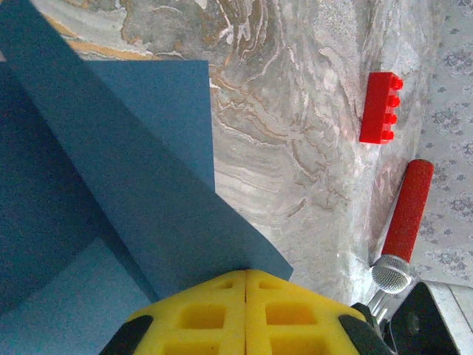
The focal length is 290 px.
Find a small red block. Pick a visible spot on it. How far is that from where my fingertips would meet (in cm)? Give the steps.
Where the fingertips would meet: pixel (244, 287), depth: about 9.3 cm
Small red block: pixel (381, 101), depth: about 25.9 cm
Ahead = object depth - fingertip depth = 25.9 - 9.3 = 16.6 cm
Right of the fingertips: about 12.6 cm
Down from the fingertips: about -10.4 cm
Total distance = sqrt(ahead^2 + right^2 + down^2) = sqrt(16.6^2 + 12.6^2 + (-10.4)^2) = 23.3 cm
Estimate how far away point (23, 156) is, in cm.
6.9
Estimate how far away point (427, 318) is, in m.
0.125
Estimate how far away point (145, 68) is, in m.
0.092
